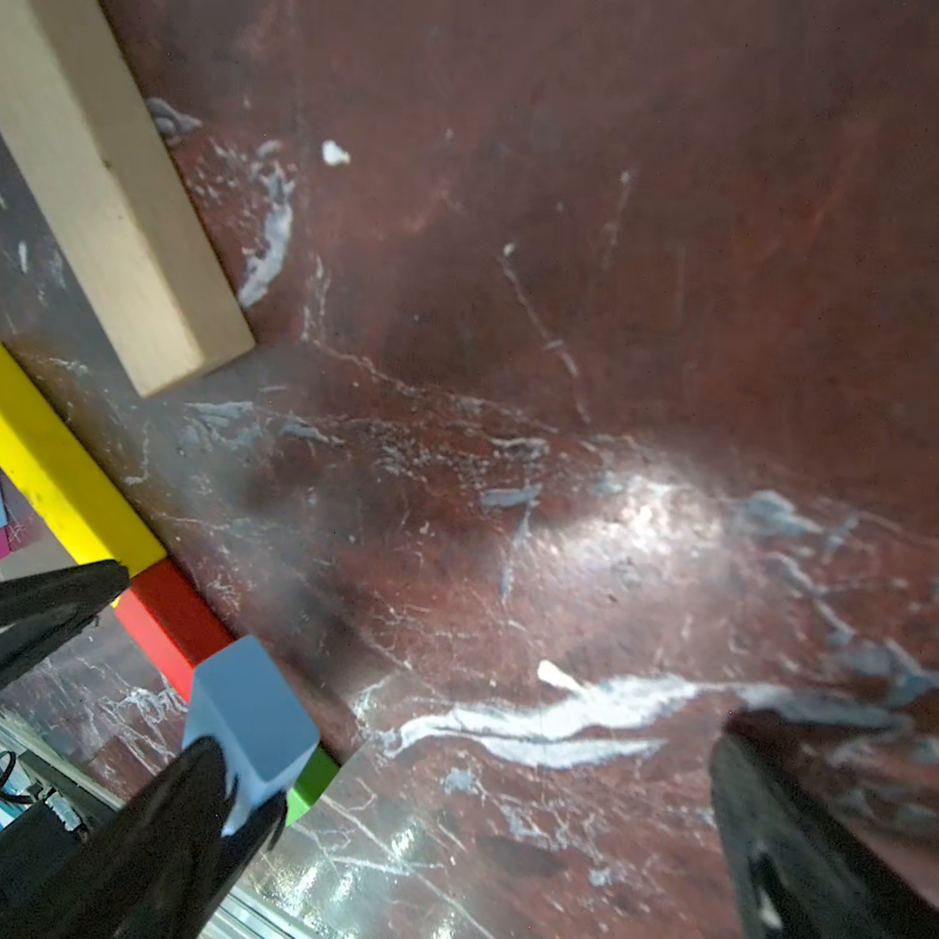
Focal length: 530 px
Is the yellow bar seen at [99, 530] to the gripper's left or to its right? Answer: left
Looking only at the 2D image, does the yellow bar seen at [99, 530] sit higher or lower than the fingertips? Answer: higher
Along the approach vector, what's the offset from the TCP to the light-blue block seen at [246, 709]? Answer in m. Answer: 0.017
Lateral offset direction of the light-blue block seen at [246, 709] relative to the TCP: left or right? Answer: left
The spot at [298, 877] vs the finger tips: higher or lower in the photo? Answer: lower
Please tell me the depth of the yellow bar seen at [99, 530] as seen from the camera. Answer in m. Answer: 0.171
